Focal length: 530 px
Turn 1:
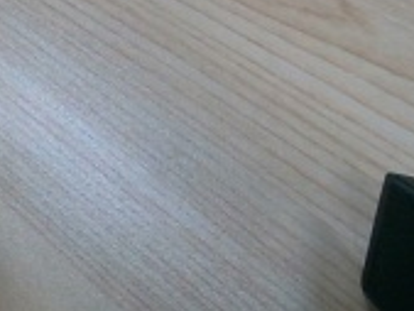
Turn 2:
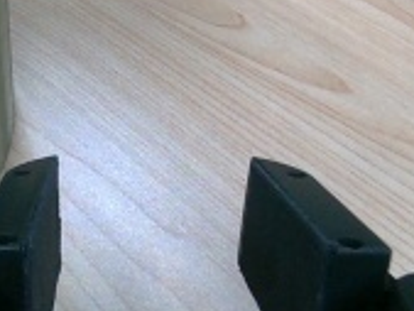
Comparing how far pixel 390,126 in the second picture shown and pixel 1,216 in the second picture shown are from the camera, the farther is pixel 390,126 in the second picture shown.
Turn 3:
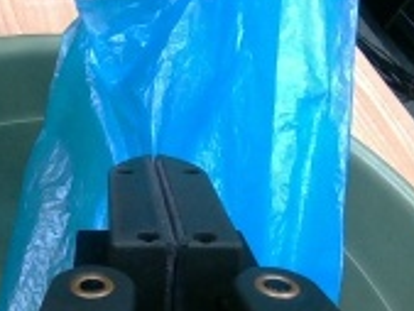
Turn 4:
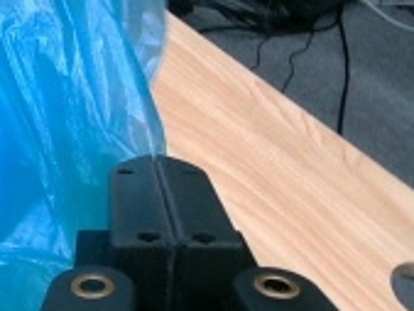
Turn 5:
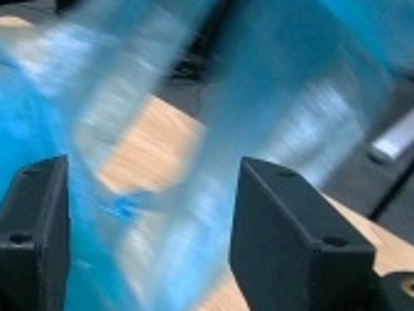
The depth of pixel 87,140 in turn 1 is 0.11 m.
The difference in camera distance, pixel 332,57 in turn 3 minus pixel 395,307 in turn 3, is -0.05 m.
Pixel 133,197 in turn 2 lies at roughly 0.18 m from the camera.
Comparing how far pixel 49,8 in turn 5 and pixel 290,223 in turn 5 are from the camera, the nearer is pixel 290,223 in turn 5.
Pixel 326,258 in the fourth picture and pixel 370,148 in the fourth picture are 1.11 m apart.
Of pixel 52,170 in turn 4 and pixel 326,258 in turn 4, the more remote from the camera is pixel 326,258 in turn 4.
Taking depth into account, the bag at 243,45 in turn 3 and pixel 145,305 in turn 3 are 0.08 m apart.
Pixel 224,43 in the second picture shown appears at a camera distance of 0.23 m.
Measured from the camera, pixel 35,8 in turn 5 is 1.68 m away.
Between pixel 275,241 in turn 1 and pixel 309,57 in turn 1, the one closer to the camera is pixel 275,241 in turn 1.
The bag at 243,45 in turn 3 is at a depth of 0.14 m.
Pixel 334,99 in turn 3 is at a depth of 0.13 m.
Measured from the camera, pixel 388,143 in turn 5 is 1.68 m away.
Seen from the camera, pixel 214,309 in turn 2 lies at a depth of 0.16 m.
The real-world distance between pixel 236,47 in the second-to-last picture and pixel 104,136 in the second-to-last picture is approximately 1.57 m.
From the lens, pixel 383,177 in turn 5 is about 1.62 m away.
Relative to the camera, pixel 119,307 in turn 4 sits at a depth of 0.07 m.
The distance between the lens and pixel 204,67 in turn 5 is 1.79 m.
